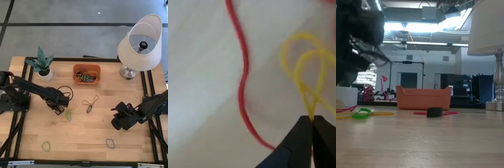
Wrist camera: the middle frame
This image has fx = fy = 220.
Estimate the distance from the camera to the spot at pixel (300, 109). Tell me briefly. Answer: 11.9 centimetres or so.
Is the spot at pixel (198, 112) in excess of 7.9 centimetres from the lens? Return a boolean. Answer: True
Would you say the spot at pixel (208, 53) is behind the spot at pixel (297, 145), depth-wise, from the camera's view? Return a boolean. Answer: True
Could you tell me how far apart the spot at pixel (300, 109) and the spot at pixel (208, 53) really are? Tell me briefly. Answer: Straight line: 5.9 centimetres.
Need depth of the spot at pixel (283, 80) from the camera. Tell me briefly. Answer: Around 11.6 centimetres.
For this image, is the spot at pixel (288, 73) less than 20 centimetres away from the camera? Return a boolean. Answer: True
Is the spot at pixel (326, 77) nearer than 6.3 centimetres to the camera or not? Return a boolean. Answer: False
